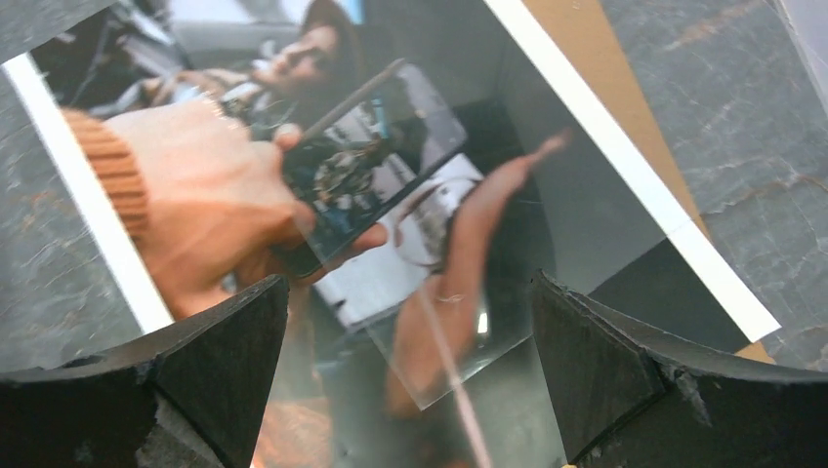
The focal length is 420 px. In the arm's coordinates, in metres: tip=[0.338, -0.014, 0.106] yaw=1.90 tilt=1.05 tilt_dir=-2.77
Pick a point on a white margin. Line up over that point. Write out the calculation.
White margin: at (90, 199)
Where the gripper would land: (422, 291)
Gap right in the picture ~ -0.210 m
Gap up in the picture ~ 0.059 m
Picture right, in the arm's axes = (cos(yaw), sin(yaw)) = (cos(1.90), sin(1.90)) = (-0.323, 0.946)
Picture up, in the arm's axes = (-sin(yaw), cos(yaw)) = (-0.946, -0.323)
Move = gap right * picture right + gap up * picture up = -0.210 * (-0.323, 0.946) + 0.059 * (-0.946, -0.323) = (0.012, -0.218) m
Goal = tip + move = (0.338, -0.014) + (0.012, -0.218) = (0.350, -0.232) m
Length of the move = sqrt(0.012**2 + (-0.218)**2) = 0.218 m
Already lined up (within 0.02 m)? 0.218 >= 0.02, so no
